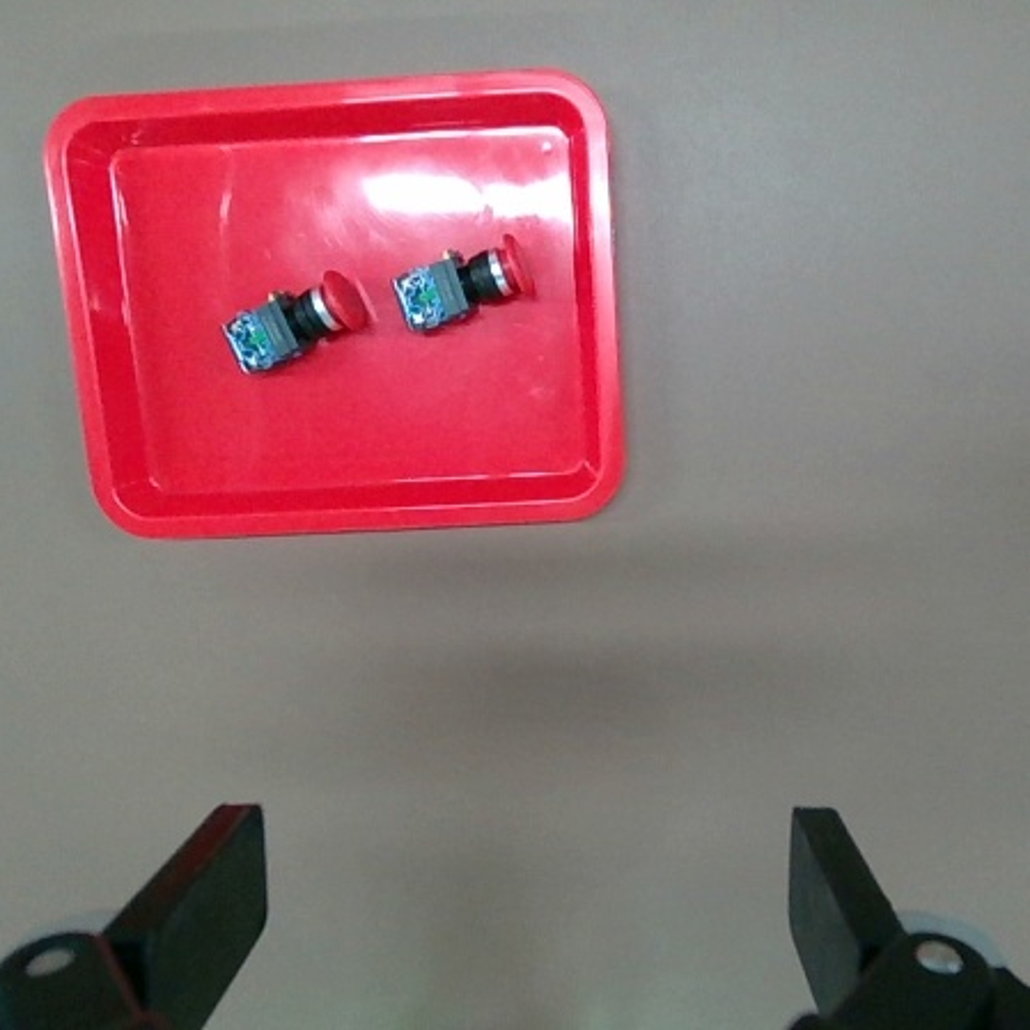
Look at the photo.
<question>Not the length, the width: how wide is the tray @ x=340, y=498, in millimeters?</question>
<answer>335 mm.</answer>
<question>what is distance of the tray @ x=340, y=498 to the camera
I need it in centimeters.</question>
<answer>57.5 cm.</answer>
